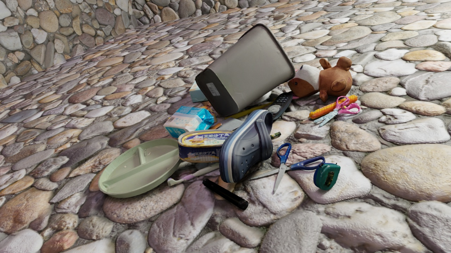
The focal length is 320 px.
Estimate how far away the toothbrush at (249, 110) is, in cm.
100.3
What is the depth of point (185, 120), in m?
0.879
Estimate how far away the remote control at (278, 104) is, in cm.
95.3
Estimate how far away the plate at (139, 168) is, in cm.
83.4
